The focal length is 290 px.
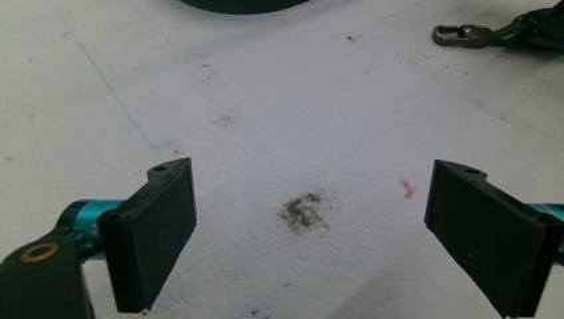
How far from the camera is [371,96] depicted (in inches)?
7.48

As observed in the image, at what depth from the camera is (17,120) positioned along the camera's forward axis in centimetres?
16.7

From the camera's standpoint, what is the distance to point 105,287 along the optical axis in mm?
99

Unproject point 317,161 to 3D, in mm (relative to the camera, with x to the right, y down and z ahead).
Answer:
(19, 1, 158)

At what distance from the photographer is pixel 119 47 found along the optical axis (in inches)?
8.37

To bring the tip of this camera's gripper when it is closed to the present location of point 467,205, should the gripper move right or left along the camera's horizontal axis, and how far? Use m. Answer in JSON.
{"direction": "right", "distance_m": 0.042}

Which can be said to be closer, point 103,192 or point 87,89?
point 103,192

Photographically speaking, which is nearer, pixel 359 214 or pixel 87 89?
pixel 359 214

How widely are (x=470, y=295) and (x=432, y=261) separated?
18mm

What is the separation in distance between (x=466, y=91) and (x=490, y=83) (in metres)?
0.023

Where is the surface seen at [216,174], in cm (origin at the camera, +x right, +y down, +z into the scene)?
(-3.4, 0.8, 15.0)

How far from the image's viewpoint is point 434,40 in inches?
9.10

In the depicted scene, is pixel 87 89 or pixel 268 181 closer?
pixel 268 181

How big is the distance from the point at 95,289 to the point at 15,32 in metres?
0.231

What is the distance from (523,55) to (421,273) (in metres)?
0.211

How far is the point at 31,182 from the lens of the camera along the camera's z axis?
0.143 metres

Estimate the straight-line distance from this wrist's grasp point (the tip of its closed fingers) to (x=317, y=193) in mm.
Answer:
35

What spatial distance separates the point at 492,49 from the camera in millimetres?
228

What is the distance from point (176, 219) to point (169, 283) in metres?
0.050

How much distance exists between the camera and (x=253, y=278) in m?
0.121

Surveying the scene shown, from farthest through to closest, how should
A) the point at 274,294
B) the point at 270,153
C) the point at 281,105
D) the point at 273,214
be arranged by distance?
the point at 281,105 > the point at 270,153 > the point at 273,214 > the point at 274,294

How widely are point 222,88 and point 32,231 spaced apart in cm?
12.4

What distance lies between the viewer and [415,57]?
8.58 inches

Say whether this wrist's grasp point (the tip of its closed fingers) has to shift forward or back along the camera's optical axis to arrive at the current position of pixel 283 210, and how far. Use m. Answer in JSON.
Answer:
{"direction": "forward", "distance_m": 0.026}

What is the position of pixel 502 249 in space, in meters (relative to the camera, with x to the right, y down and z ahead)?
(0.052, 0.021, 0.068)

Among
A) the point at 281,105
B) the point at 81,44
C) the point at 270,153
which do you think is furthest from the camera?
the point at 81,44

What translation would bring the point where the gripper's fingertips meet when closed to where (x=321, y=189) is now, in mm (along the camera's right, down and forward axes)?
(10, 8, 34)
